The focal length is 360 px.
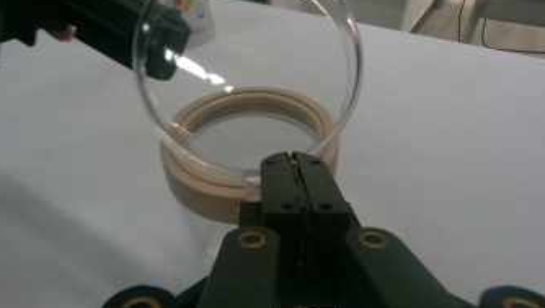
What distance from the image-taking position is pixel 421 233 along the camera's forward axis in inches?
9.00

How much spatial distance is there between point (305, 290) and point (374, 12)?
1820mm

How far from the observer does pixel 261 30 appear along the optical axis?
1.589 feet

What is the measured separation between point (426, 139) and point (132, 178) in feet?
0.791

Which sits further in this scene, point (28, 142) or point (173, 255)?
point (28, 142)

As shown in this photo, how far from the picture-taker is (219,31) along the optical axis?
48.2 cm

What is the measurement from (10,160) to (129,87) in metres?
0.134

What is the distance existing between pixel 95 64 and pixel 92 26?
0.303m

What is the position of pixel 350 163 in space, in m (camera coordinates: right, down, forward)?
(0.060, 0.008, 0.280)

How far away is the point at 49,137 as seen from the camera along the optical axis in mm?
311

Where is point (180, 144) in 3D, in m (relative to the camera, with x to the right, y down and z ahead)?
(-0.039, -0.004, 0.147)

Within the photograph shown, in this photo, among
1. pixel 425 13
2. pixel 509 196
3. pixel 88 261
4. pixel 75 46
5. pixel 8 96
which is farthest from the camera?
pixel 425 13

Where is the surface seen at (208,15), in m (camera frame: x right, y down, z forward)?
(-0.081, -0.173, 0.442)

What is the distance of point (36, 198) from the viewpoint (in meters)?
0.256

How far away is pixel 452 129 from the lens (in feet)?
1.019

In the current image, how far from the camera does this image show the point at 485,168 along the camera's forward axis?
0.273 meters

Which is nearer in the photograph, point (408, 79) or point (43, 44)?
point (408, 79)

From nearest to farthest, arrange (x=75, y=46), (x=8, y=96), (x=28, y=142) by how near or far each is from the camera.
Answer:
(x=28, y=142)
(x=8, y=96)
(x=75, y=46)

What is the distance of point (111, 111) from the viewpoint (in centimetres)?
34.1

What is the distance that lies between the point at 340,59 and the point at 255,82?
0.357 ft

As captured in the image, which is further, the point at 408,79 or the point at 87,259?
the point at 408,79

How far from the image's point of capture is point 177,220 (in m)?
0.239

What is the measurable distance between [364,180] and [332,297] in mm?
195
